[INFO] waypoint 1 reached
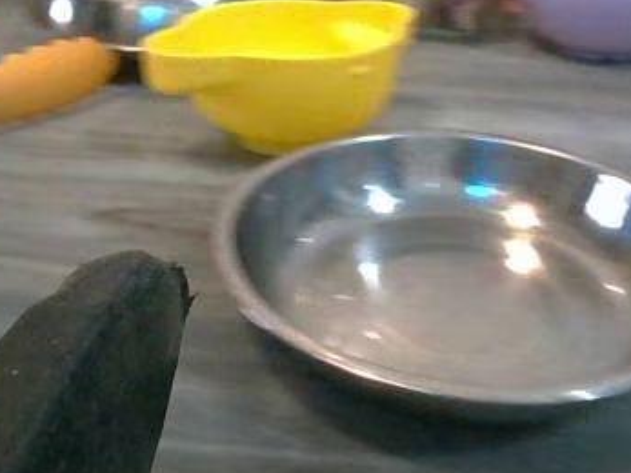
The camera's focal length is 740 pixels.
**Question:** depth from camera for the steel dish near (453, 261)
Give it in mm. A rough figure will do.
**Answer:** From the lens, the steel dish near (453, 261) is about 287 millimetres away.

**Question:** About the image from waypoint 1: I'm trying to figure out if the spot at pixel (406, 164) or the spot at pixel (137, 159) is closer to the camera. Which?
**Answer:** In the depth comparison of the spot at pixel (406, 164) and the spot at pixel (137, 159), the closer one is the spot at pixel (406, 164).

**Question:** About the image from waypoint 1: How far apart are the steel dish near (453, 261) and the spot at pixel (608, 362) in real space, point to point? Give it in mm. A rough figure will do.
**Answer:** The actual distance between the steel dish near (453, 261) and the spot at pixel (608, 362) is close to 74 millimetres.

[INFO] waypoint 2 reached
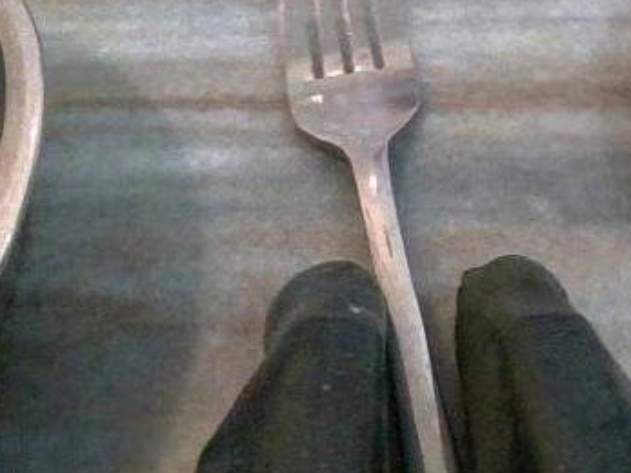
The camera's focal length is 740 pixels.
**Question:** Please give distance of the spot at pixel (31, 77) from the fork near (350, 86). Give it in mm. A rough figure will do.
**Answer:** The vector from the spot at pixel (31, 77) to the fork near (350, 86) has a length of 52 millimetres.

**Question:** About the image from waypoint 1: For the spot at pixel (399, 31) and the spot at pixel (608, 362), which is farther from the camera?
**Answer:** Seen from the camera, of the spot at pixel (399, 31) and the spot at pixel (608, 362) the further one is the spot at pixel (399, 31).

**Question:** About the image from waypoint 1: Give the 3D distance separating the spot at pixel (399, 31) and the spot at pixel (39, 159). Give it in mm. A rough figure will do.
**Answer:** The 3D distance between the spot at pixel (399, 31) and the spot at pixel (39, 159) comes to 183 millimetres.

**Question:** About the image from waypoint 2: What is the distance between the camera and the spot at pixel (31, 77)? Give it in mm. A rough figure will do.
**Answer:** The camera depth at the spot at pixel (31, 77) is 98 millimetres.

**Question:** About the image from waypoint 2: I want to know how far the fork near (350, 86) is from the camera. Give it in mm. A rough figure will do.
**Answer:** The depth of the fork near (350, 86) is 128 millimetres.

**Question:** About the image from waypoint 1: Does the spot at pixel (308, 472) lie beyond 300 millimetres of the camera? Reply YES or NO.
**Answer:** NO.

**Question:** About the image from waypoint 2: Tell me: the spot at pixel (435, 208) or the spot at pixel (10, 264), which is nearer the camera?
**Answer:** Between the spot at pixel (435, 208) and the spot at pixel (10, 264), the one closer to the camera is the spot at pixel (10, 264).

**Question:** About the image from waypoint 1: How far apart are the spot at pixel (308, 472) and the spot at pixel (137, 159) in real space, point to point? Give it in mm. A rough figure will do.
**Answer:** The real-world distance between the spot at pixel (308, 472) and the spot at pixel (137, 159) is approximately 212 millimetres.

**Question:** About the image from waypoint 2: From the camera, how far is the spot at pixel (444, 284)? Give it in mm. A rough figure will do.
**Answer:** The distance from the camera to the spot at pixel (444, 284) is 103 millimetres.

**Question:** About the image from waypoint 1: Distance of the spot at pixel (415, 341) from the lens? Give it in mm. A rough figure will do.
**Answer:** The camera sees the spot at pixel (415, 341) at a depth of 250 millimetres.

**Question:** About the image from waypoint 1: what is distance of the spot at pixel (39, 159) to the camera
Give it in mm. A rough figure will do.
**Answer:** The spot at pixel (39, 159) appears at a camera distance of 366 millimetres.

